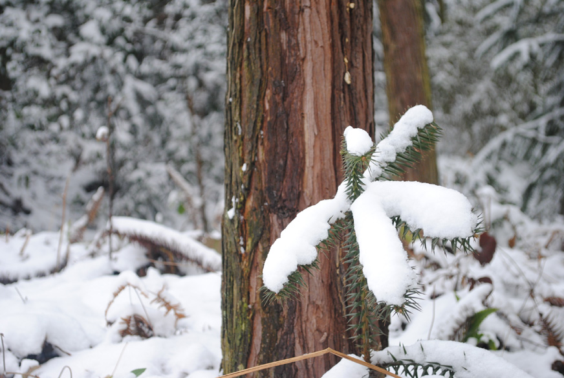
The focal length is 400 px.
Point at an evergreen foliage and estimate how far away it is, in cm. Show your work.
Position in the image: (346, 235)
Edge pixels: (359, 349), (420, 128)
Span in pixels = √((420 - 359)² + (349 - 128)²) = 229 px
Actual span ≈ 35.7 cm
Depth = focal length × actual span / span in pixels = 400 × 35.7 / 229 = 62.4 cm
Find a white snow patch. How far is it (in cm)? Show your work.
Position in the image: (381, 251)
Edge pixels: (362, 194), (398, 304)
Span in pixels = √((398 - 362)² + (304 - 194)²) = 116 px
Actual span ≈ 14.3 cm
Depth = focal length × actual span / span in pixels = 400 × 14.3 / 116 = 49.3 cm
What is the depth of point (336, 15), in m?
0.864
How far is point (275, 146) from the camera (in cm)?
85.8
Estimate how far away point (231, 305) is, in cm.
91.2
